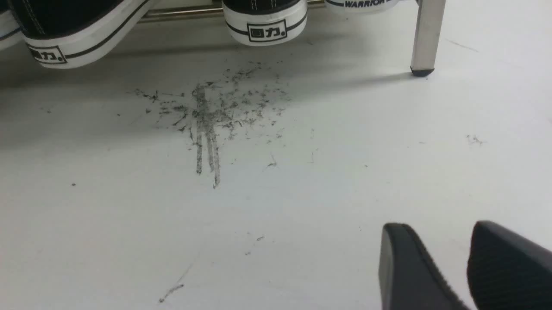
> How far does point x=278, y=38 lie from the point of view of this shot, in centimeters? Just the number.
32.0
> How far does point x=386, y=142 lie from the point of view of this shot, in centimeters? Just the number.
32.7
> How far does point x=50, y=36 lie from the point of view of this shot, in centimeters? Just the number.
29.9
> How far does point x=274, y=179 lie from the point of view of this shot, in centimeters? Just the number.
30.9
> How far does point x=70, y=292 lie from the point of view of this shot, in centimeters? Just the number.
25.5
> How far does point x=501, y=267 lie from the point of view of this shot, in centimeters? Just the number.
10.2
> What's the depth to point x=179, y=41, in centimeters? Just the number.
49.2
